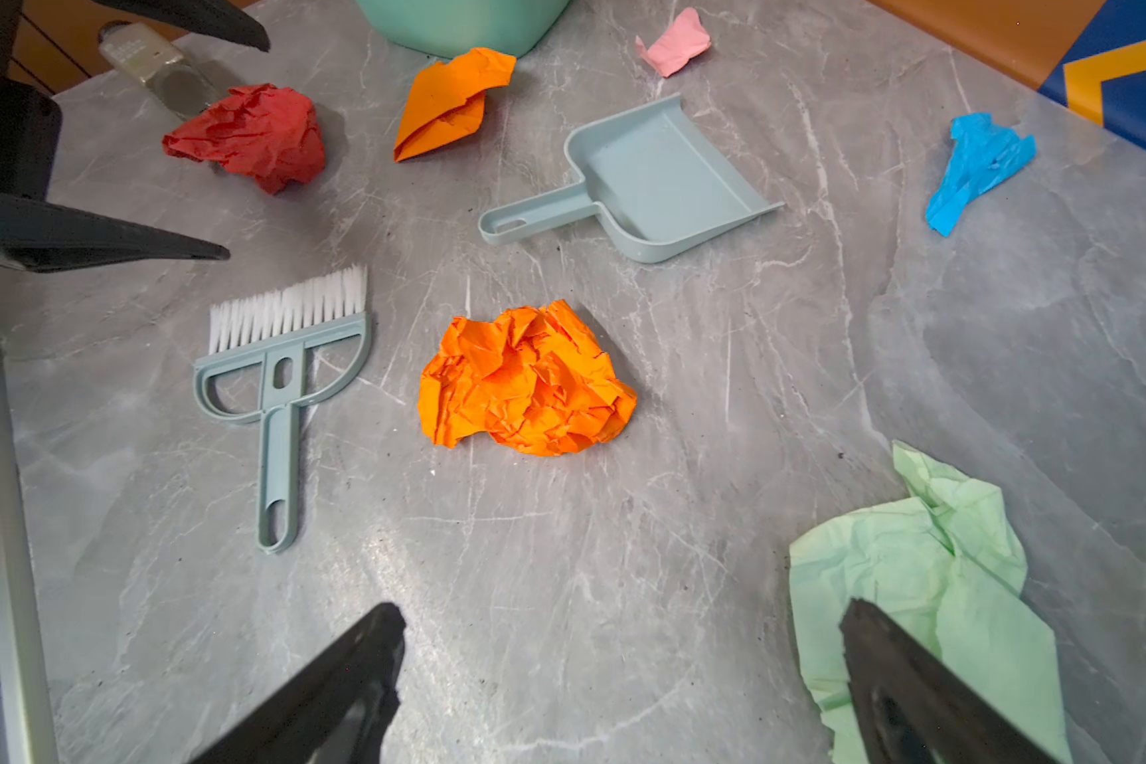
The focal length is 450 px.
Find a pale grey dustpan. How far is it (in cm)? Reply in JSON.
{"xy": [661, 189], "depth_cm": 32.5}
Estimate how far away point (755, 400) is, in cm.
25.7
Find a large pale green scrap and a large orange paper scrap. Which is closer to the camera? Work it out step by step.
Large pale green scrap: at (923, 555), depth ~ 20.4 cm
Large orange paper scrap: at (520, 380), depth ~ 25.4 cm
Comparison: 20.4 < 25.4
Closer: large pale green scrap
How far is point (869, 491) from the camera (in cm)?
23.3
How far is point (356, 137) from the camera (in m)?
0.373
